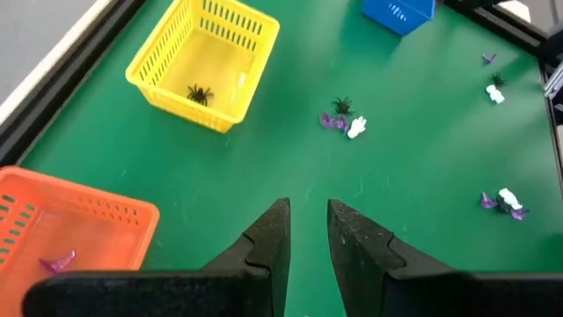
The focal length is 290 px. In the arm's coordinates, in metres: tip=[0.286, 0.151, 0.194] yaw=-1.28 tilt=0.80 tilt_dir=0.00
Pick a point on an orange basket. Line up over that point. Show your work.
Orange basket: at (63, 217)
Going straight down, the gripper lands at: (238, 256)
Error right in the picture ~ -0.157 m
Error up in the picture ~ 0.028 m
Picture right, in the arm's axes = (cos(yaw), sin(yaw)) = (cos(-1.28), sin(-1.28)) = (0.287, -0.958)
Picture up, in the arm's axes = (-sin(yaw), cos(yaw)) = (0.958, 0.287)
Move = error right * picture right + error up * picture up = -0.157 * (0.287, -0.958) + 0.028 * (0.958, 0.287) = (-0.018, 0.158) m
Target = tip + move = (0.286, 0.151) + (-0.018, 0.158) = (0.268, 0.309) m
Length of the move = sqrt((-0.018)**2 + 0.158**2) = 0.159 m
Lined up to begin with (within 0.02 m)? 0.159 >= 0.02, so no
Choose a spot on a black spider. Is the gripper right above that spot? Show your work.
Black spider: at (202, 93)
Going straight down, the gripper lands at: (238, 256)
Error right in the picture ~ -0.055 m
Error up in the picture ~ 0.178 m
Picture right, in the arm's axes = (cos(yaw), sin(yaw)) = (cos(-1.28), sin(-1.28)) = (0.287, -0.958)
Picture up, in the arm's axes = (-sin(yaw), cos(yaw)) = (0.958, 0.287)
Move = error right * picture right + error up * picture up = -0.055 * (0.287, -0.958) + 0.178 * (0.958, 0.287) = (0.155, 0.104) m
Target = tip + move = (0.286, 0.151) + (0.155, 0.104) = (0.441, 0.255) m
Length of the move = sqrt(0.155**2 + 0.104**2) = 0.187 m
Lined up (within 0.02 m)? 0.187 >= 0.02, so no
